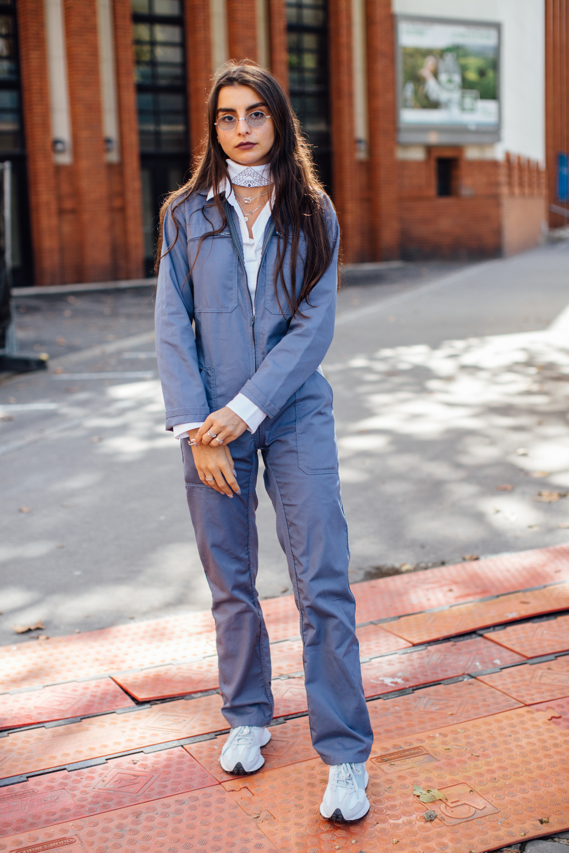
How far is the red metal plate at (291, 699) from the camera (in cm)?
321.3
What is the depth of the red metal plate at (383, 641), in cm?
359.2
